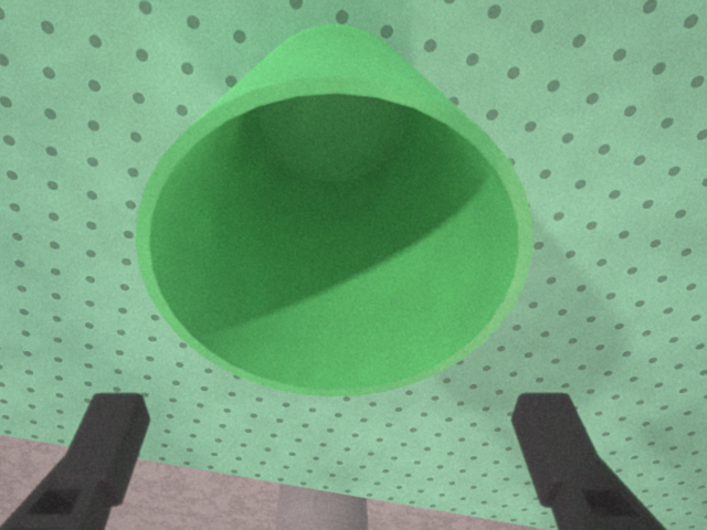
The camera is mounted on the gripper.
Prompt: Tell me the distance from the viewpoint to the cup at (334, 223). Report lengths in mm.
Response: 191 millimetres

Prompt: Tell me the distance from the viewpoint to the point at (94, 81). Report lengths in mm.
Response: 184 millimetres

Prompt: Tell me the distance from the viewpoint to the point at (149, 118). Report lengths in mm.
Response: 194 millimetres

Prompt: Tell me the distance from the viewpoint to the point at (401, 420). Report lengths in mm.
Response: 313 millimetres

